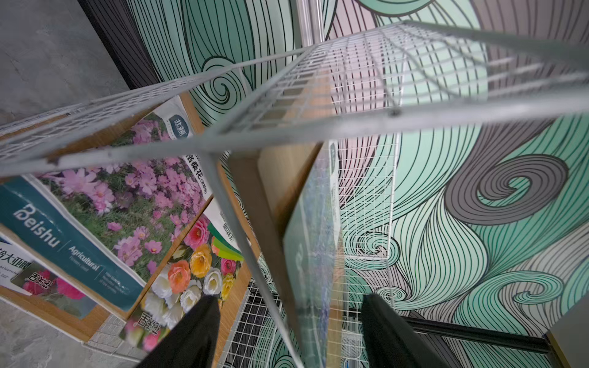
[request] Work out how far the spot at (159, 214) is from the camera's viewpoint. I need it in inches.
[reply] 7.8
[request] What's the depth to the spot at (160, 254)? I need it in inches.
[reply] 7.8
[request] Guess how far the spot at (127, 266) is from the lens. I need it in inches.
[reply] 6.7
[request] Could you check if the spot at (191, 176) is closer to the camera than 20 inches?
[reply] Yes.
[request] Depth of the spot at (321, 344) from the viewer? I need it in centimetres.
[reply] 12.6
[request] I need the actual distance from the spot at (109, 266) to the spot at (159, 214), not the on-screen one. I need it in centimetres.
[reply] 5.3
